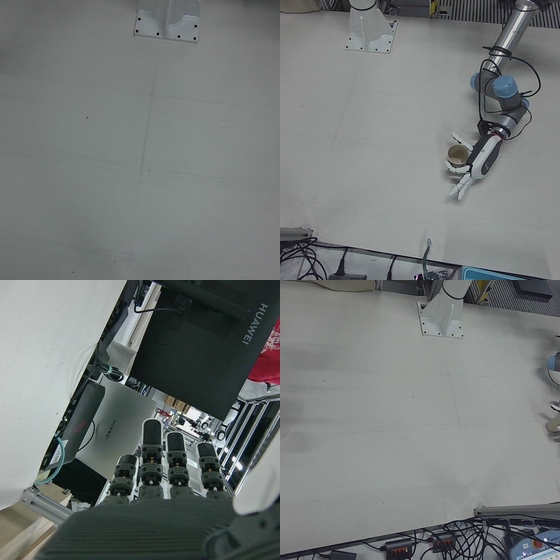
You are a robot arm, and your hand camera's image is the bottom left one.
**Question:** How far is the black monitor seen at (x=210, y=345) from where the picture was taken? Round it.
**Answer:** 0.71 m

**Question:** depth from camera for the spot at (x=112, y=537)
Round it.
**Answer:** 0.08 m

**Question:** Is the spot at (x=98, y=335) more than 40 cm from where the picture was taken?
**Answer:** yes

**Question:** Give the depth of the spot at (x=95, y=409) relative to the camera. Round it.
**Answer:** 0.83 m

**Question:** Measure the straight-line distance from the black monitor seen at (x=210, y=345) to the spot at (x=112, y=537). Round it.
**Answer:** 0.70 m

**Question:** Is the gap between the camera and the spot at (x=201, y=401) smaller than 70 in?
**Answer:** yes

